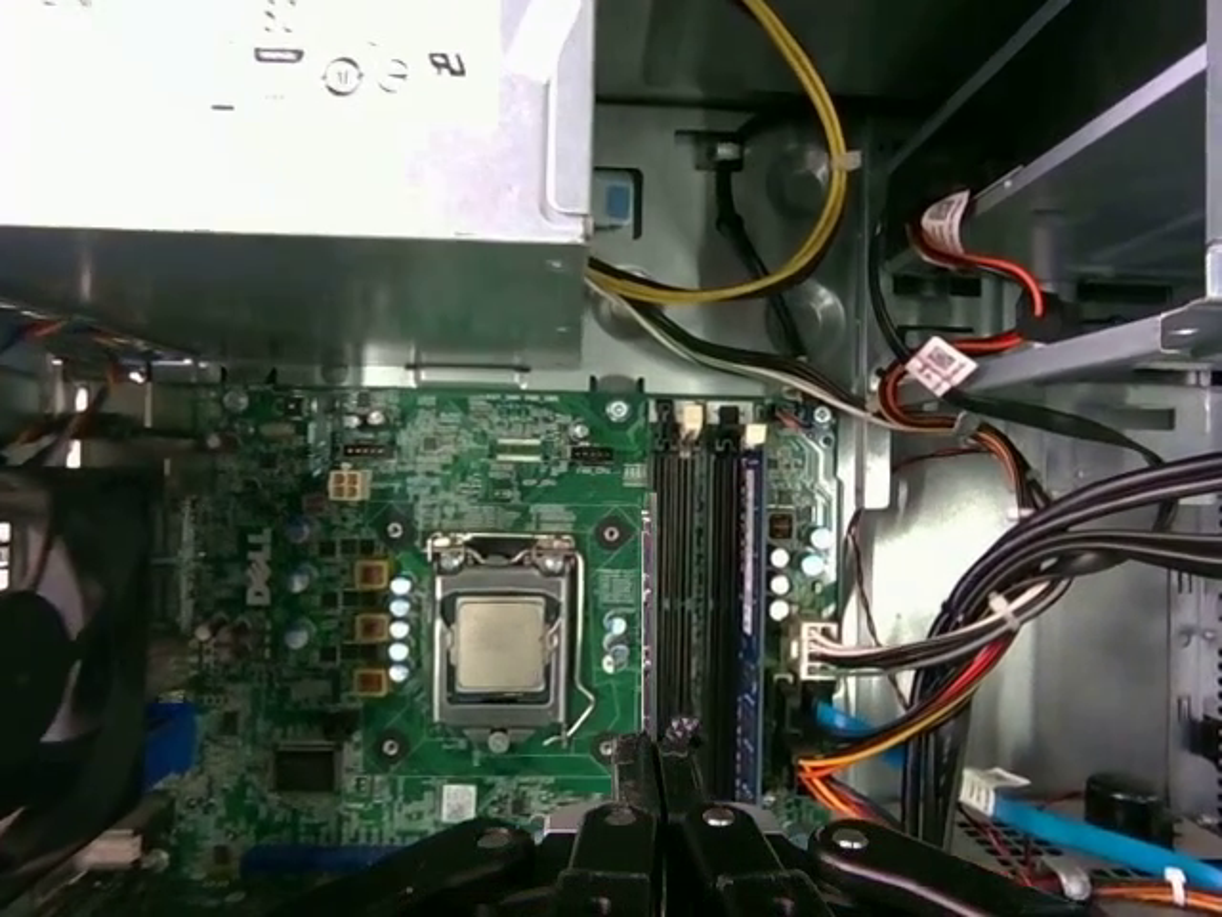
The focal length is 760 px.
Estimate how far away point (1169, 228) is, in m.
0.220
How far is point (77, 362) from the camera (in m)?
0.210
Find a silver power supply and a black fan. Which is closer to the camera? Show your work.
Silver power supply: at (287, 117), depth ≈ 12.3 cm
Black fan: at (58, 650), depth ≈ 17.5 cm
Depths: 12.3 < 17.5
Closer to the camera: silver power supply
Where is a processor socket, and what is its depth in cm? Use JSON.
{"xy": [495, 642], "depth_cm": 25.9}
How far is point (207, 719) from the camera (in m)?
0.260
